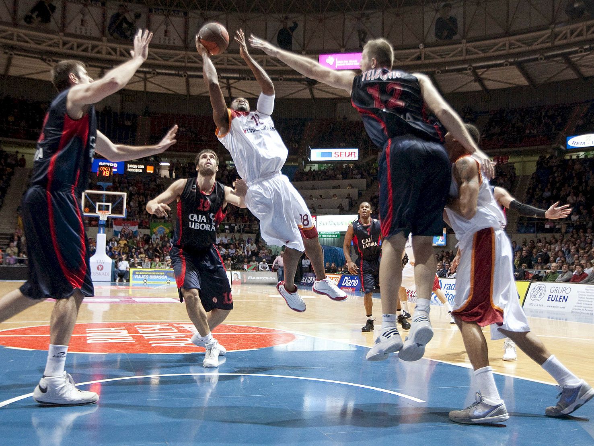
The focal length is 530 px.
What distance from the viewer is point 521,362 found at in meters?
6.20

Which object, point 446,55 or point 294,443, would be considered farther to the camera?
point 446,55

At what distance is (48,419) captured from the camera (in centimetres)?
332

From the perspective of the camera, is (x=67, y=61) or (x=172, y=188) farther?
(x=172, y=188)

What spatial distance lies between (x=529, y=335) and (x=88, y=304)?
1017 centimetres

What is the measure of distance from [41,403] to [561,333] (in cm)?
845

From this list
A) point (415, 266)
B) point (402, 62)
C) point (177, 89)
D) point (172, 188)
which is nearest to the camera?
point (415, 266)

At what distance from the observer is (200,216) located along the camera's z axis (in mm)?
5791

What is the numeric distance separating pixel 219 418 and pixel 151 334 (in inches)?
173

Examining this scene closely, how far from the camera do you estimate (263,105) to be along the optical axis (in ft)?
16.8

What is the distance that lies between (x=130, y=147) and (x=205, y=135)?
29942mm

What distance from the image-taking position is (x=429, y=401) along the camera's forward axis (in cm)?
408

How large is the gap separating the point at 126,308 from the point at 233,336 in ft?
14.4

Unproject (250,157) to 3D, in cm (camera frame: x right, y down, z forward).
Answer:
(-44, -63, 503)

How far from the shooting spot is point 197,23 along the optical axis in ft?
90.1

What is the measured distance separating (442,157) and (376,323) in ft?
22.4

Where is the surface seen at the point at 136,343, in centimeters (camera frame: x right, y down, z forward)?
(-203, 152, 665)

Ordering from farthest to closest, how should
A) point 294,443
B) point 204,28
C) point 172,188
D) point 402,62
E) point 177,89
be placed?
point 177,89 → point 402,62 → point 172,188 → point 204,28 → point 294,443

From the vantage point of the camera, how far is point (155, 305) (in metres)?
12.2

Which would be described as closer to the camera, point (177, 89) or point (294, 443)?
point (294, 443)

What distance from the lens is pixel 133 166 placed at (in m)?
28.8

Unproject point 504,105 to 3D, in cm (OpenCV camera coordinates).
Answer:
(1226, -696, 3115)

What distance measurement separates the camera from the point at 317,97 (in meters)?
33.7
